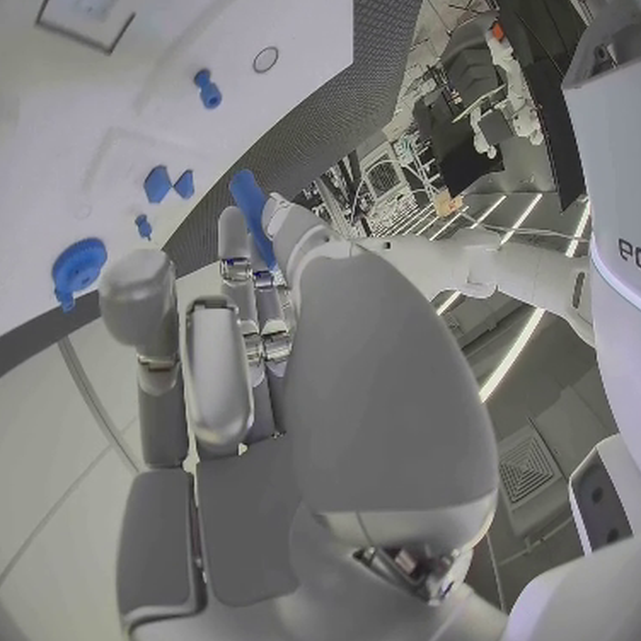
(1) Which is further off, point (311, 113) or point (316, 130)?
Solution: Probably point (316, 130).
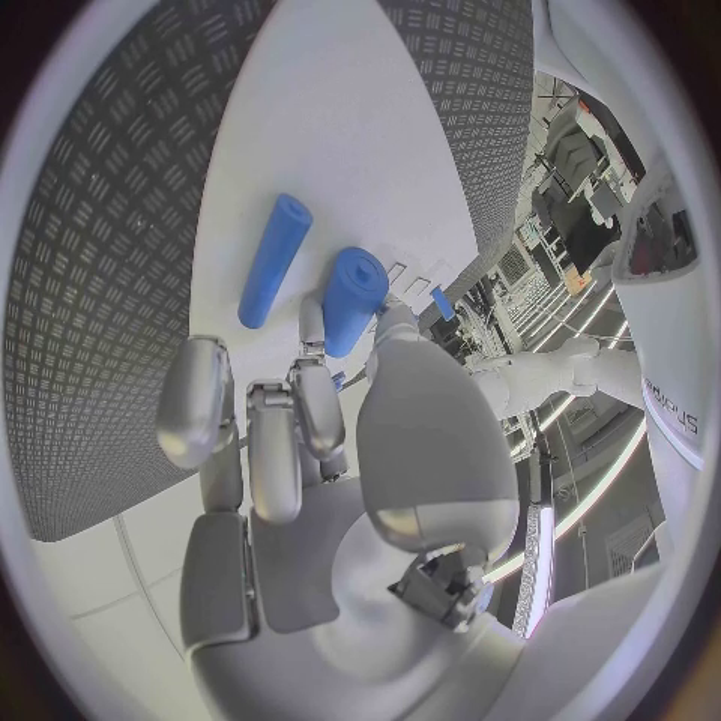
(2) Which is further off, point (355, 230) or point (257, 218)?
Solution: Probably point (355, 230).
